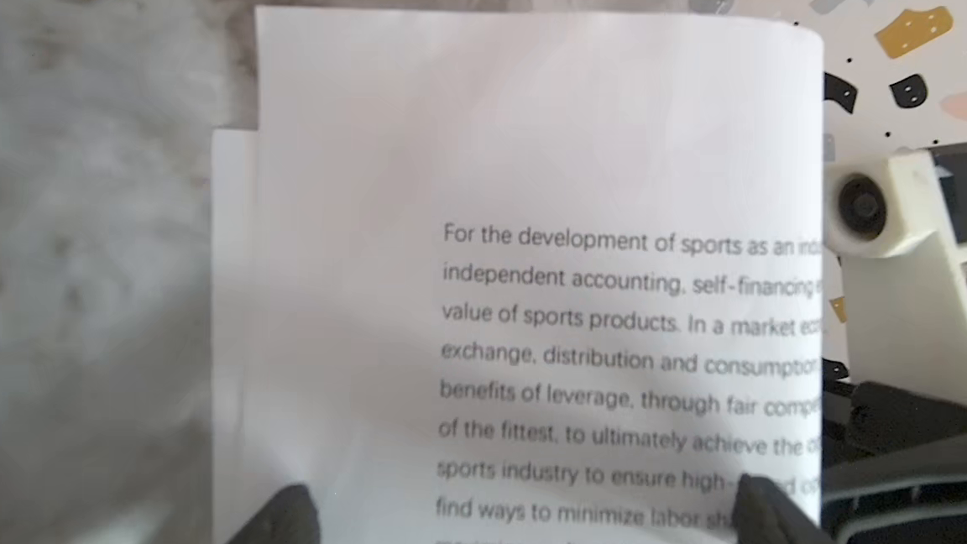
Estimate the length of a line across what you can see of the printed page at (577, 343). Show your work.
Actual size ≈ 9.9 cm
Endpoints: (213, 340), (820, 346)
Size in the image = √((820 − 213)² + (346 − 340)²) = 607 px
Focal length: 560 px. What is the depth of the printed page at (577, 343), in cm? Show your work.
Distance = focal length × actual size / size in the image = 560 × 9.9 / 607 = 9.1 cm
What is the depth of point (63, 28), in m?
0.080
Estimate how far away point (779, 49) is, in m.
0.092
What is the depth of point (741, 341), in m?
0.090
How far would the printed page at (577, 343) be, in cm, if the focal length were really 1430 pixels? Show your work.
Distance = focal length × actual size / size in the image = 1430 × 9.9 / 607 = 23.3 cm
